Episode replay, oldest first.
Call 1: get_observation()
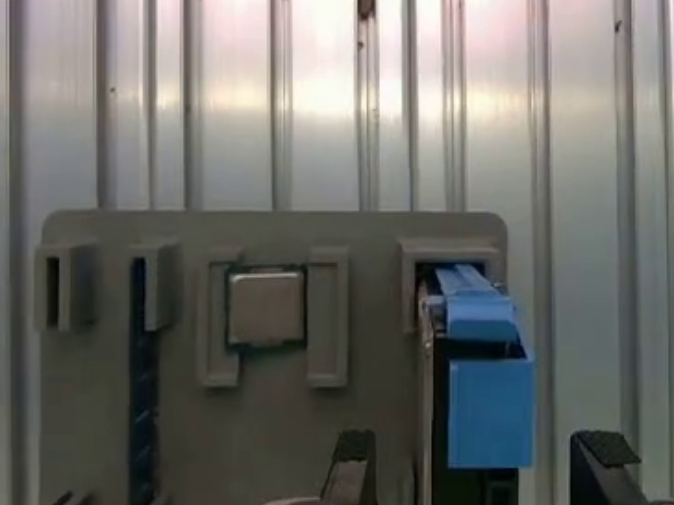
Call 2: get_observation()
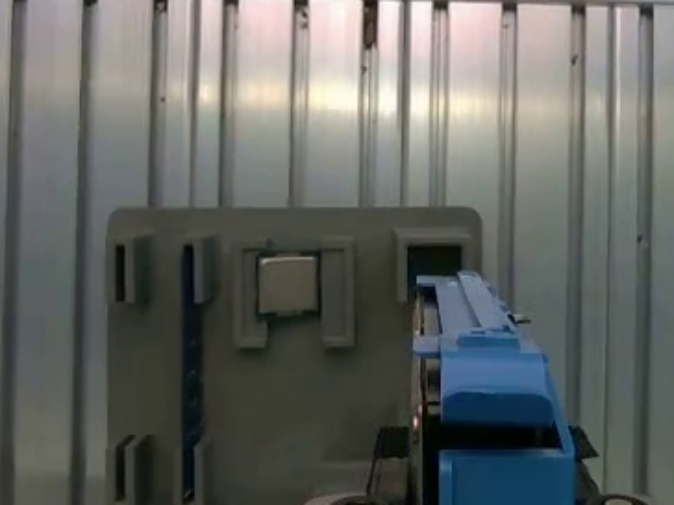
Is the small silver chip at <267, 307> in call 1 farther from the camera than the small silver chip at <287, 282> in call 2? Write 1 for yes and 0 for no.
0
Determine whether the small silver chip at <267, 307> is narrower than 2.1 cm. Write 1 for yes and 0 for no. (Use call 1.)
0
